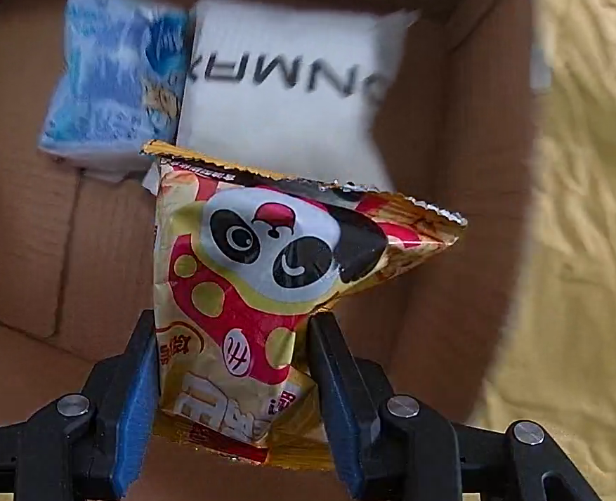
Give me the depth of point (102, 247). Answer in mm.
232

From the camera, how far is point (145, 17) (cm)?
18.6

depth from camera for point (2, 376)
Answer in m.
0.184

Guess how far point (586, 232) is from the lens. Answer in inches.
8.6

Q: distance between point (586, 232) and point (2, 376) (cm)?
33.8

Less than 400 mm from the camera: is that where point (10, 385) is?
yes

